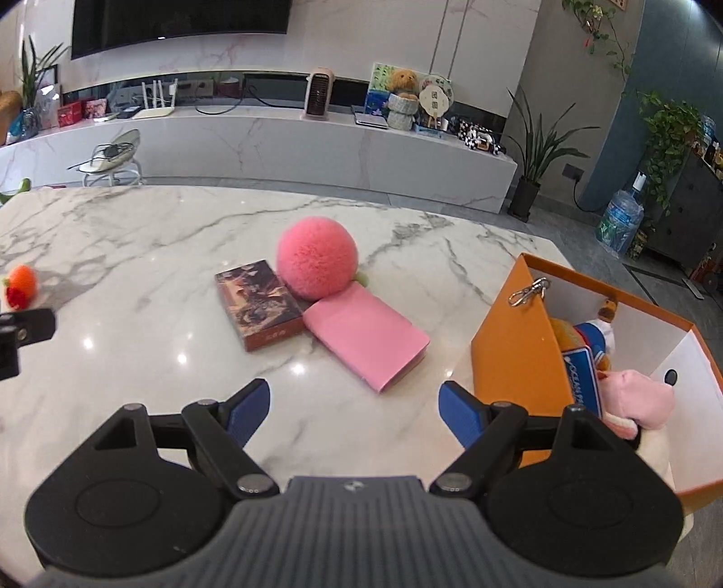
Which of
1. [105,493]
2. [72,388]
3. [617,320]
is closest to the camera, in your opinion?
[105,493]

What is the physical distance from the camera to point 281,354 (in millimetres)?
296

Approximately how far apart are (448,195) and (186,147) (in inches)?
51.13

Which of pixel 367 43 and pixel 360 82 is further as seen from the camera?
pixel 360 82

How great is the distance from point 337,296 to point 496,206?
1614mm

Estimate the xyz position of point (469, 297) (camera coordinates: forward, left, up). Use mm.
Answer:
(405, -141, 9)

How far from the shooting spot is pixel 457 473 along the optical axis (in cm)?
6.2

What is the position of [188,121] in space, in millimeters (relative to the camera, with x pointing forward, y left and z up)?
(1231, 752, 828)

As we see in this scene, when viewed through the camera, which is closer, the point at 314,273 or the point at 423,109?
the point at 314,273

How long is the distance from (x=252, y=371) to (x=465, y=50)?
5.912 feet

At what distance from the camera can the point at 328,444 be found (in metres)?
0.24

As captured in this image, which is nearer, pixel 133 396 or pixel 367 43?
pixel 133 396

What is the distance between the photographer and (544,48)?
1247mm

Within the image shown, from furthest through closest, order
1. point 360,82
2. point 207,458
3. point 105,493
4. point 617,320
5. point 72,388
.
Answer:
point 360,82
point 617,320
point 72,388
point 207,458
point 105,493

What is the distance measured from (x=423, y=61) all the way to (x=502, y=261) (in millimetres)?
1435

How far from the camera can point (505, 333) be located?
266 millimetres

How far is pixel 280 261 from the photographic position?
322 mm

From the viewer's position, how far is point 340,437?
0.811 feet

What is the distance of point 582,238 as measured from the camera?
1.78m

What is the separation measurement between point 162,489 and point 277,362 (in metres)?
0.24

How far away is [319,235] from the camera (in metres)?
0.31

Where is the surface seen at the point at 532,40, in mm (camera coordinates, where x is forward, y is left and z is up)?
(1220, -958, 1438)

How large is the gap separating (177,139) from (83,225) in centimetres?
118.1
